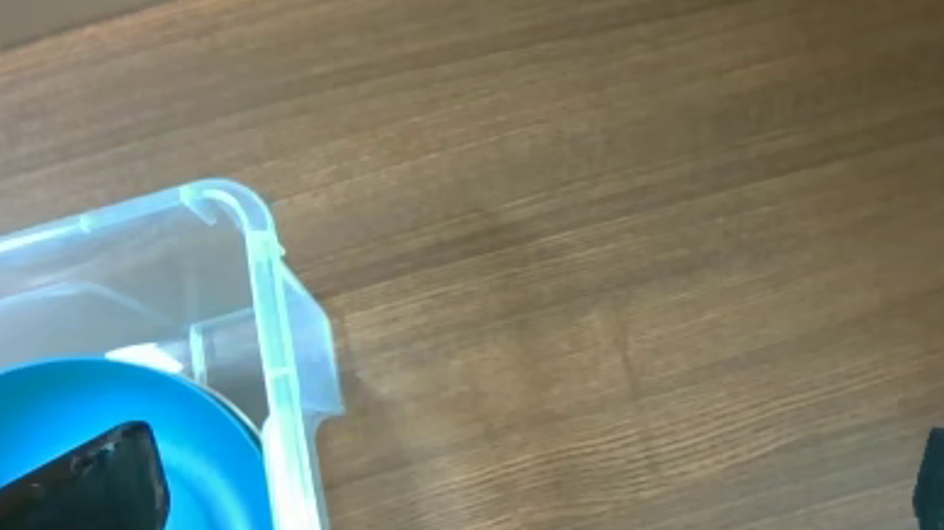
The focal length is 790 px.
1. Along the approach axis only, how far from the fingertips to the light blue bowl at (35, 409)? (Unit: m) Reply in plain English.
The approach depth from the fingertips to the light blue bowl is about 0.215 m.
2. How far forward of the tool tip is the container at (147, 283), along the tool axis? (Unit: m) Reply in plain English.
Along where the gripper points, the separation between its tips and the container is 0.242 m.
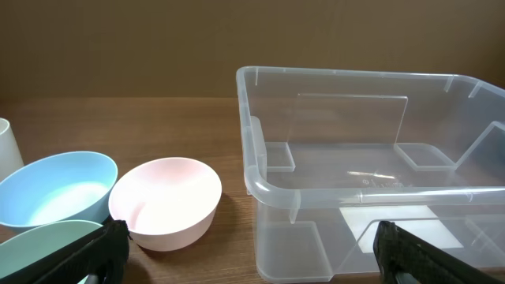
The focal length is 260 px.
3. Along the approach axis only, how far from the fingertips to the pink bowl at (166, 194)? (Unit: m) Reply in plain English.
The approach depth from the fingertips to the pink bowl at (166, 194) is about 0.196 m.
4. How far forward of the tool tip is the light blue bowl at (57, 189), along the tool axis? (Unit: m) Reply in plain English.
Along where the gripper points, the separation between its tips and the light blue bowl at (57, 189) is 0.196 m.
